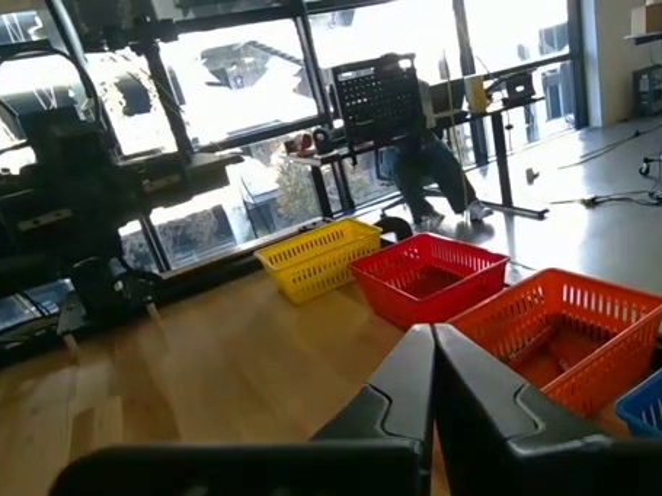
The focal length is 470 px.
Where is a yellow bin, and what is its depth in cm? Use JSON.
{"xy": [306, 262], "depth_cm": 58.5}
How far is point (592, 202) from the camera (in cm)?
321.6
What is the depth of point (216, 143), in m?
3.525
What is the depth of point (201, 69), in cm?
339.6
